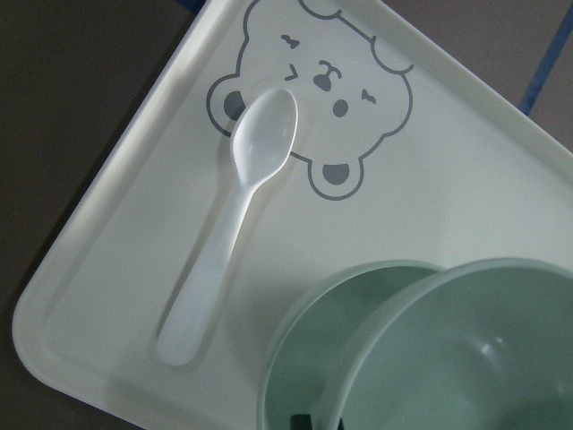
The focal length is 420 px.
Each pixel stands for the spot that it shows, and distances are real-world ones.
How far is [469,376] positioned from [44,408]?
0.212 m

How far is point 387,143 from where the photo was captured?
0.253m

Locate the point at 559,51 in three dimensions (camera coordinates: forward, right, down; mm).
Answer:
(280, 184, -112)

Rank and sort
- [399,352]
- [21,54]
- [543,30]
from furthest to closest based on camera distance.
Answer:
[543,30] → [21,54] → [399,352]

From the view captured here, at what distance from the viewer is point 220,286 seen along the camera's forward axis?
0.231 m

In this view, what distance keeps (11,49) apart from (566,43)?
0.337 m

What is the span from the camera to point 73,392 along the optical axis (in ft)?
0.704

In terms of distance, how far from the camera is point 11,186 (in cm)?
20.7

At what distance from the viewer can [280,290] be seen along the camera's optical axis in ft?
0.791

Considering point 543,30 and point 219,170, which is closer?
point 219,170

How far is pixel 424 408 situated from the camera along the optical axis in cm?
18.4

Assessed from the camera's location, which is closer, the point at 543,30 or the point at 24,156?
the point at 24,156

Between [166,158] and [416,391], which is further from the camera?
[166,158]

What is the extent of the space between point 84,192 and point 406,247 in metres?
0.186

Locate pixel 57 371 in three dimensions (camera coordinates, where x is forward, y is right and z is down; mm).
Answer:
(214, -118, 79)

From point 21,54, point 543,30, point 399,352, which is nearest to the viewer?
point 399,352

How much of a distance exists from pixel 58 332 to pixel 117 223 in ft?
0.209

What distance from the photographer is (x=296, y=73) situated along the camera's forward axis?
0.238 m

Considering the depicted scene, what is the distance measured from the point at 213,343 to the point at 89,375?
0.216ft

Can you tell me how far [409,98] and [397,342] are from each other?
0.496 ft

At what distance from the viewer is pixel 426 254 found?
26.2 cm

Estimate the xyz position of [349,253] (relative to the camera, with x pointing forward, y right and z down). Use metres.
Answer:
(0.250, 0.038, 0.022)

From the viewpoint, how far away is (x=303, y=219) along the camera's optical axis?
24.3 cm
